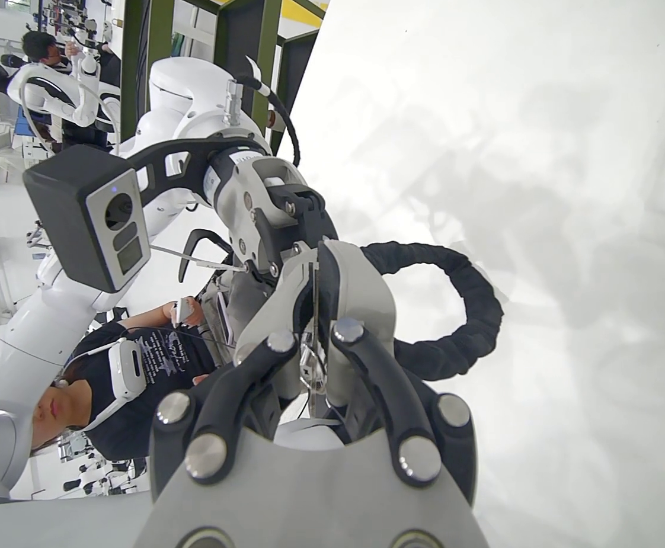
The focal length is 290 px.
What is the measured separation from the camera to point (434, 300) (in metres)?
0.388

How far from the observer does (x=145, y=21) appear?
2.427 feet

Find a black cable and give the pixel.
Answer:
[287, 117]

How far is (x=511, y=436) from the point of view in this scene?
33.6cm

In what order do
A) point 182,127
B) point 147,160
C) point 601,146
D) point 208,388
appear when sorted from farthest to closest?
point 601,146 → point 182,127 → point 147,160 → point 208,388

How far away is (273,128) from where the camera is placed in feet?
3.667

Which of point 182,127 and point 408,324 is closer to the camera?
point 182,127

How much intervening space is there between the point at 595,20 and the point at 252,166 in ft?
1.160

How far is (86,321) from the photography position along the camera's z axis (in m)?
0.426

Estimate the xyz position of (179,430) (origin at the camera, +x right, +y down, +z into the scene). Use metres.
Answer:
(-0.035, 0.036, 0.064)

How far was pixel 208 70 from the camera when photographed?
22.8cm

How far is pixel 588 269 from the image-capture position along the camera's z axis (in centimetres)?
26.9

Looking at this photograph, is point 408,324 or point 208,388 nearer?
point 208,388

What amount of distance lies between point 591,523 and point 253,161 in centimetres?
48.8

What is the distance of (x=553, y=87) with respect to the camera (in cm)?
26.5

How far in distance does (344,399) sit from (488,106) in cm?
36.5

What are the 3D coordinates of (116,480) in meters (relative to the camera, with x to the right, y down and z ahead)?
(-4.184, 4.011, 5.165)

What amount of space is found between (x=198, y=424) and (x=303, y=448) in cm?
50.6
